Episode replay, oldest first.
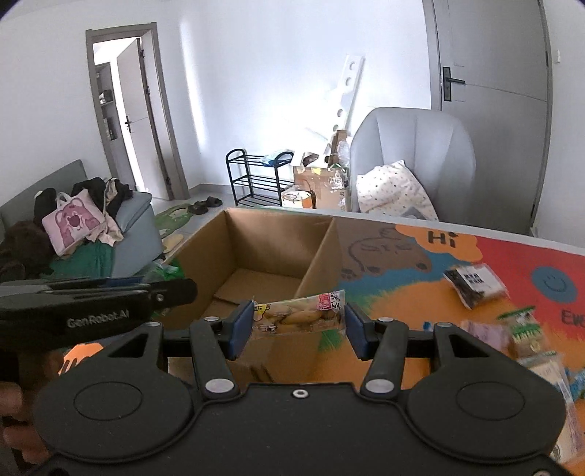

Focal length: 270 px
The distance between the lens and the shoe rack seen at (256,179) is 257.6 cm.
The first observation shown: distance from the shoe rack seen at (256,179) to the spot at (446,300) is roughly 243.4 cm
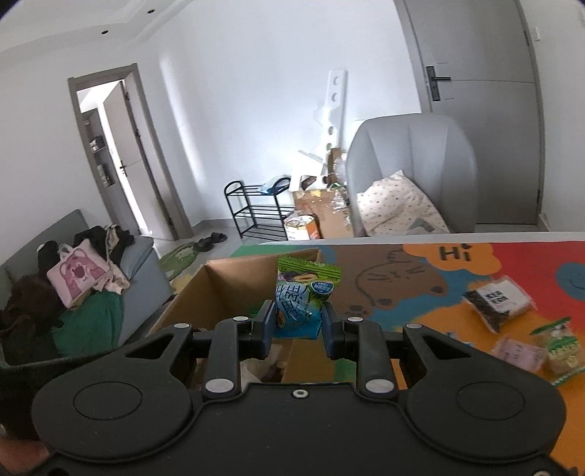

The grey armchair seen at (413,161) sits 93.2 cm from the camera.
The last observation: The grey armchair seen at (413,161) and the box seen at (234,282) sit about 85.3 cm from each other.
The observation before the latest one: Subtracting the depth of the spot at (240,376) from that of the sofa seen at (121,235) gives 122.7 cm.
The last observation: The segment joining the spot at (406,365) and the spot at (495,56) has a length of 200.3 cm.
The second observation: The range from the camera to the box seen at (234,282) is 34.3 cm.
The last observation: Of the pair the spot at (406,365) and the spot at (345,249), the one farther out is the spot at (345,249).
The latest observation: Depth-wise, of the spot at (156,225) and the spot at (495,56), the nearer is the spot at (495,56).
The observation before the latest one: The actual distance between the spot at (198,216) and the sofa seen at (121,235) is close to 110.6 cm.
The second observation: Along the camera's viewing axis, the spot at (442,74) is 134.6 cm out.
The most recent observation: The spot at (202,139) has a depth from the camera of 246.4 cm.
